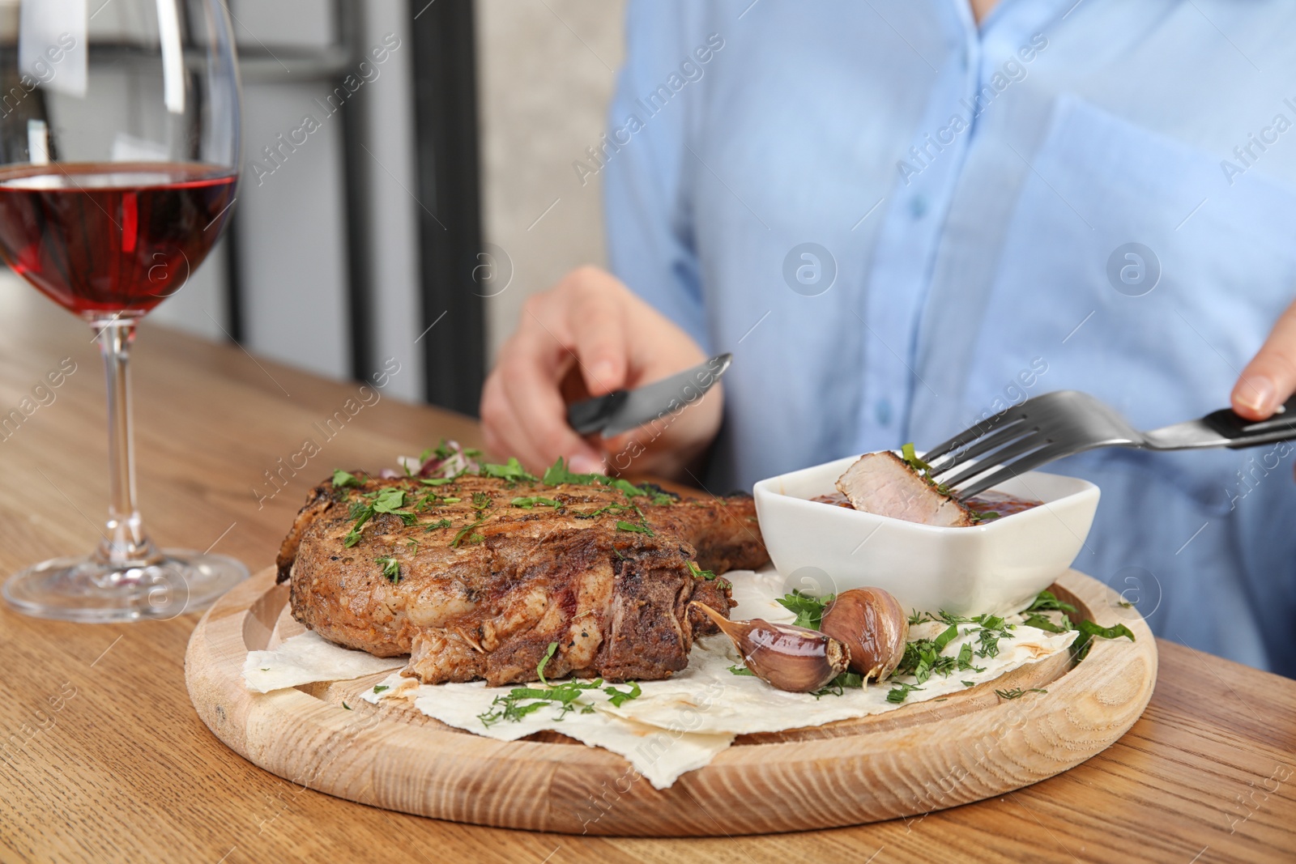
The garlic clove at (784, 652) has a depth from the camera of 19.6 in.
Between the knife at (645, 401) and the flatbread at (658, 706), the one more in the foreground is the flatbread.
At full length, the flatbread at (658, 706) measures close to 8.9 in.
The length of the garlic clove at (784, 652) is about 1.8 in.
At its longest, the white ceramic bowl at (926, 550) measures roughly 3.8 in.
